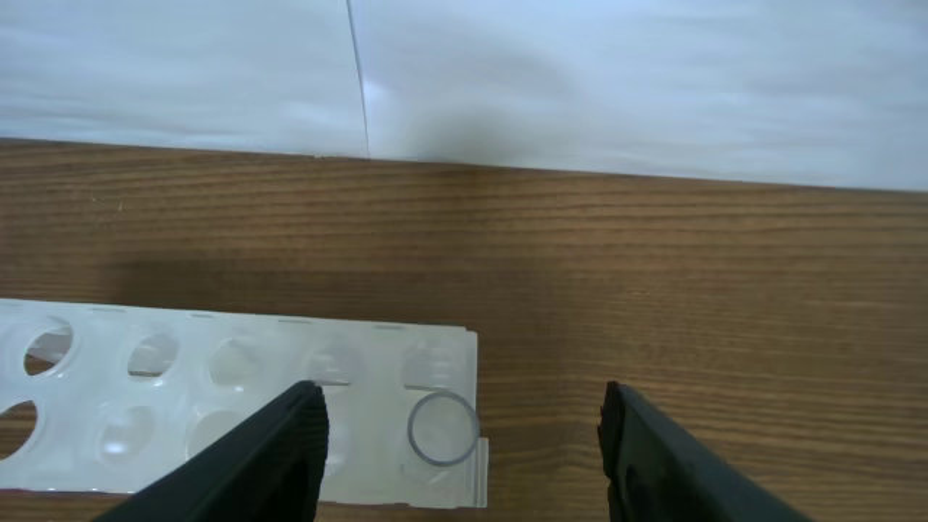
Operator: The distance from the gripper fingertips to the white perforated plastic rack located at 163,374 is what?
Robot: 106 millimetres.
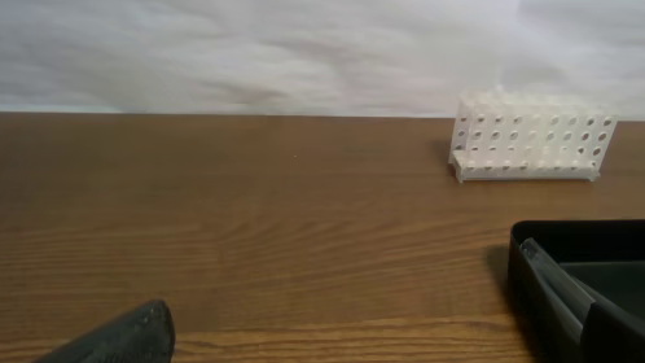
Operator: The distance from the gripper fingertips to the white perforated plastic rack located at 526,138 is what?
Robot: 426 millimetres.
